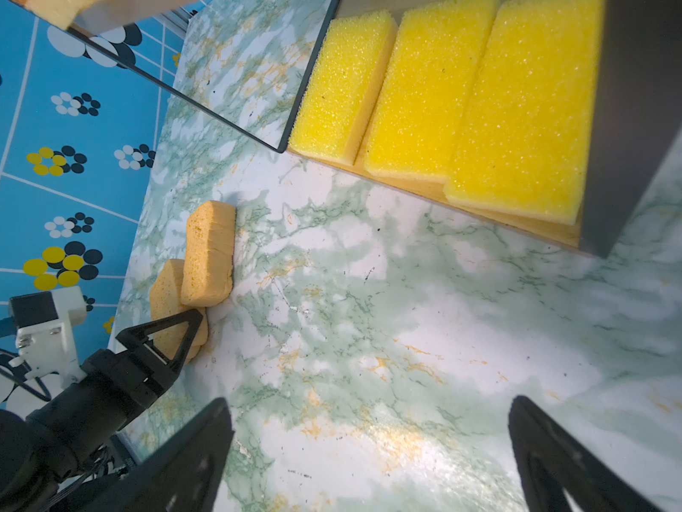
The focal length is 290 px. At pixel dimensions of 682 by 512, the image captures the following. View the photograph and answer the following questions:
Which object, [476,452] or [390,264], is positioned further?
[390,264]

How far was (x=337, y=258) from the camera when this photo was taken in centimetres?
25.3

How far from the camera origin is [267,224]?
328 mm

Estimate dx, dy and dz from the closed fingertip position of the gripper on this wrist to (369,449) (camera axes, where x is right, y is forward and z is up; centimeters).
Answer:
(1.2, 11.1, -8.1)

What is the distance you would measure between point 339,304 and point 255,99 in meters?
0.299

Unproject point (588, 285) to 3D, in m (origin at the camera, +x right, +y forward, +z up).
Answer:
(0.131, 0.139, -0.015)

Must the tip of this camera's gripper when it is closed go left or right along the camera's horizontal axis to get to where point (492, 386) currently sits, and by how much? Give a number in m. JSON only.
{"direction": "right", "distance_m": 0.080}

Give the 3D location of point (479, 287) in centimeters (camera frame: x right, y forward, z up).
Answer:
(8.8, 17.4, -1.9)

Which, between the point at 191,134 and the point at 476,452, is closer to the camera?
the point at 476,452

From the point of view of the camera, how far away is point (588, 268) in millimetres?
141

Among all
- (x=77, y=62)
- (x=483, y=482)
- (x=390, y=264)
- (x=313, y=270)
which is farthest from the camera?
(x=77, y=62)

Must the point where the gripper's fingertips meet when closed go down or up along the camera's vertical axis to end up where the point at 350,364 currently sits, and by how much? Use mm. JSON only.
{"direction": "down", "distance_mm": 32}

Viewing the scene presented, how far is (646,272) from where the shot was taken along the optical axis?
0.411 feet

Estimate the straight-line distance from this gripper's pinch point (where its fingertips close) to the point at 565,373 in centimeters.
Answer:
11.9

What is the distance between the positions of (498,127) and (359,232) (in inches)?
4.95

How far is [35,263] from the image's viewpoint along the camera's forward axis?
22.23 inches

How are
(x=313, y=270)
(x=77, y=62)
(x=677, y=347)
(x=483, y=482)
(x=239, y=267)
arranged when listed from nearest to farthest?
(x=677, y=347)
(x=483, y=482)
(x=313, y=270)
(x=239, y=267)
(x=77, y=62)

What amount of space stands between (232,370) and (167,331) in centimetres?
10.9

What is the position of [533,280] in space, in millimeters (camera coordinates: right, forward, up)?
(112, 156, -13)

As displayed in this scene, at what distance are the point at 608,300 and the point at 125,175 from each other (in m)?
0.781

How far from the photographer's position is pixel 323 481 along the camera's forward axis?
22.7cm

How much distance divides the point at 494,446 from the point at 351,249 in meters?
0.159

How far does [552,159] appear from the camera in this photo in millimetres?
132

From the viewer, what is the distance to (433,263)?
196mm

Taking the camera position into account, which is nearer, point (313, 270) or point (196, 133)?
point (313, 270)

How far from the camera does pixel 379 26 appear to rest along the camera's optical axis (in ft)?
0.719

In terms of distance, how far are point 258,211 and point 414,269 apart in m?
0.212
